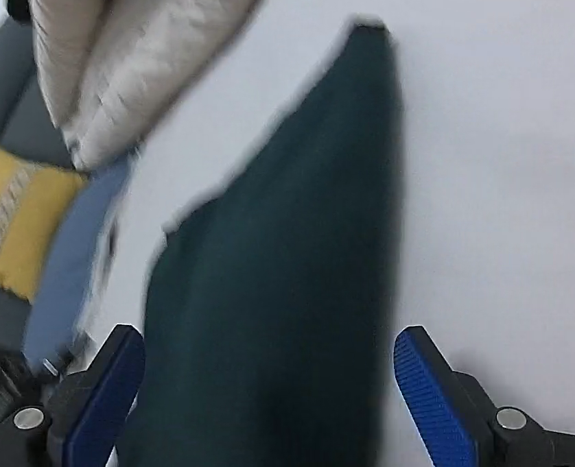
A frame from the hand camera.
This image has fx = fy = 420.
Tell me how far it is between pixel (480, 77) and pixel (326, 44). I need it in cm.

18

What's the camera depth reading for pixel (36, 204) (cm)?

124

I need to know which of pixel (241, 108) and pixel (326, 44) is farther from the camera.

pixel (241, 108)

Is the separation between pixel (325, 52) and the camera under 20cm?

No.

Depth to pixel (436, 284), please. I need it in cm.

18

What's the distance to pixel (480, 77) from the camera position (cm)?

18

